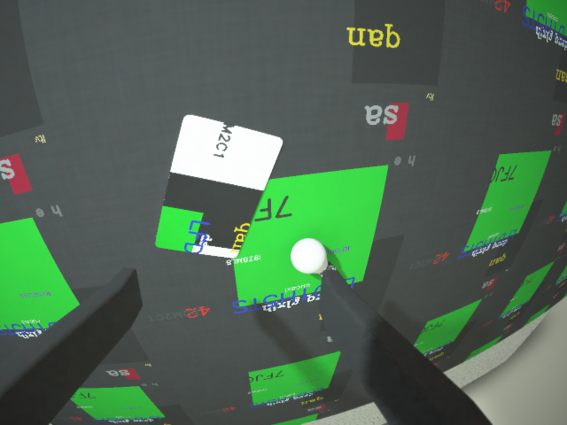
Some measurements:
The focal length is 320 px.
**depth of the card at pixel (214, 186)
I need it in centimeters.**
17.1

**How far is the bulb at pixel (310, 257) from me, looking through this camera? I need it in centimeters.**
19.4

**Say how far point (538, 191) is from point (159, 404). I need it in centimeters.**
50.6

**In the actual world, the bulb at pixel (310, 257) is how far from the card at pixel (214, 186)? I need it in centimeters.**
7.3

**From the viewpoint of this shot, is point (513, 36) under 40 centimetres away?**
yes

